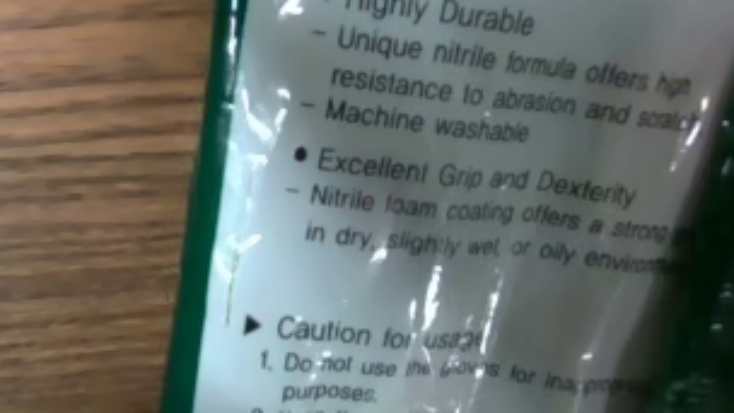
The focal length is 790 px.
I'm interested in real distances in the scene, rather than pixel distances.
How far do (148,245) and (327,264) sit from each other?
0.02 metres

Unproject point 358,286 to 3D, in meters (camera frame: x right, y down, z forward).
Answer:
(-0.001, 0.009, 0.087)

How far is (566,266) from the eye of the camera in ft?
0.31

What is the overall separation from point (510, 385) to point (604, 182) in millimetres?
26

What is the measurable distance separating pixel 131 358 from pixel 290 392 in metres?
0.02

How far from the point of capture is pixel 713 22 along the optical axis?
9.3 cm

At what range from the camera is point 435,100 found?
0.280ft

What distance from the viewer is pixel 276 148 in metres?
0.08

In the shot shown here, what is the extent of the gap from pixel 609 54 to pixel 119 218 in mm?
56

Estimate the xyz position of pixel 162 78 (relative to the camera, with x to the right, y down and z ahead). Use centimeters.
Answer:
(-2.2, -1.3, 8.2)

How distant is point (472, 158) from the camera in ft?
0.29

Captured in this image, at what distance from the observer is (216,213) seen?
3.32 inches

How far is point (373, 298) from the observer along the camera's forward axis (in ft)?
0.29

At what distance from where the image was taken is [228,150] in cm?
8.3

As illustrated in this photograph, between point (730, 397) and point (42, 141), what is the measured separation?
90 mm

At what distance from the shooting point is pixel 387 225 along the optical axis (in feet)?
0.28

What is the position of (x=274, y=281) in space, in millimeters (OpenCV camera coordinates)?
(-10, 8, 85)

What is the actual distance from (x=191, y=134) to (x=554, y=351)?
5.0 centimetres
